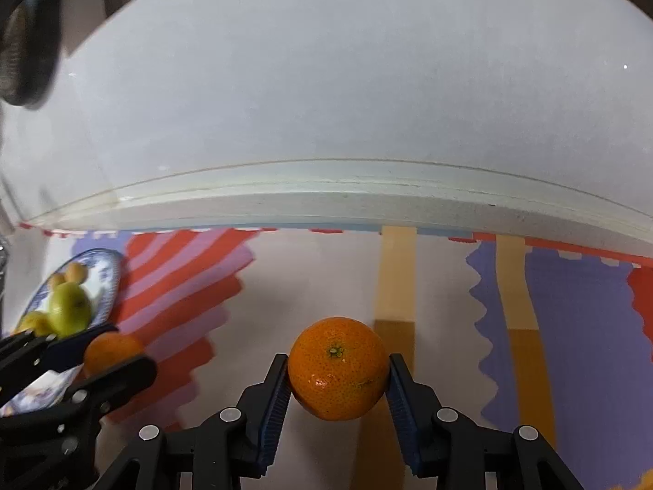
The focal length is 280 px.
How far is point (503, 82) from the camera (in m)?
0.120
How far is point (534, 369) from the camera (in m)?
0.134
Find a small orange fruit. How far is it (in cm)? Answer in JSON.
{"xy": [337, 360], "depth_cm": 9.6}
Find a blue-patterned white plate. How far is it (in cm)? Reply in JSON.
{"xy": [105, 260], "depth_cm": 23.0}
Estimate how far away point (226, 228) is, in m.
0.232
